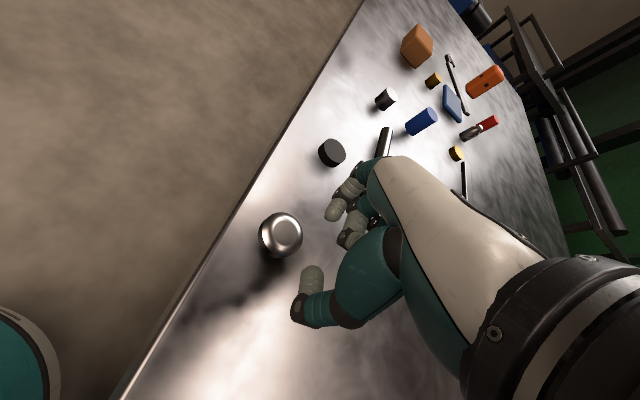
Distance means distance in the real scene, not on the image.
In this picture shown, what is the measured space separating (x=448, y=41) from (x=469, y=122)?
0.39 m

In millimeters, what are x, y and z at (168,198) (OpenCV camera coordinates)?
(-600, -6, 962)

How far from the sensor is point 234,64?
138.5 cm

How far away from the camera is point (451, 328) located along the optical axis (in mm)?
65

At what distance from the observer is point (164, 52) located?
1.17m

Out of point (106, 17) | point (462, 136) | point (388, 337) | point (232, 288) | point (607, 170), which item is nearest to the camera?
point (232, 288)

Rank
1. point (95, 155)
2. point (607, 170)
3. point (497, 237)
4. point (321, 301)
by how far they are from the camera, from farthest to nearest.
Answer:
point (607, 170) → point (95, 155) → point (321, 301) → point (497, 237)

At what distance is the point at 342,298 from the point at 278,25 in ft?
6.89

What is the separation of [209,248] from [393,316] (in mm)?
216

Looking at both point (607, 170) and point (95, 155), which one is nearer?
point (95, 155)

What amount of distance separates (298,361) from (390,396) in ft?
0.37

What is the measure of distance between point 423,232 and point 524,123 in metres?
1.46

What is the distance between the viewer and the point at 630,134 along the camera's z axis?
2156 millimetres

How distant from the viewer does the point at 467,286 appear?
66 mm

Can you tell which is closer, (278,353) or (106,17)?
(278,353)

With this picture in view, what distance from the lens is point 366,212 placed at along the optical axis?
0.17m

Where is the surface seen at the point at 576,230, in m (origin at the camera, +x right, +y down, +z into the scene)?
(1.794, 0.213, 1.698)

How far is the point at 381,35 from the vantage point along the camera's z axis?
0.54 metres

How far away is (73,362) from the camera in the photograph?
68.5 cm

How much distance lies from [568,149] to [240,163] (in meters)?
2.60

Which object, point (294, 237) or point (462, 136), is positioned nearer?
point (294, 237)

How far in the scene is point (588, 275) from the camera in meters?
0.05

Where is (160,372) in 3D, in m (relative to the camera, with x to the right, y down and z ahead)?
(-0.102, 0.110, 0.155)
